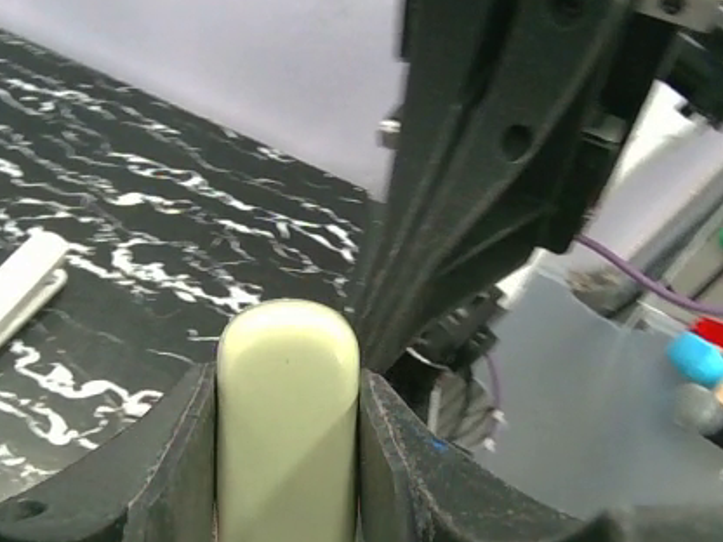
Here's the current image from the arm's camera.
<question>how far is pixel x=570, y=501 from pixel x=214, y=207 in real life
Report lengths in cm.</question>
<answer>about 44.7 cm</answer>
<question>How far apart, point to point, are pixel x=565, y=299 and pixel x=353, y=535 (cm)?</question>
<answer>about 75.2 cm</answer>
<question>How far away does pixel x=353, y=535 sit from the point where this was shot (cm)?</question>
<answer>about 13.5 cm</answer>
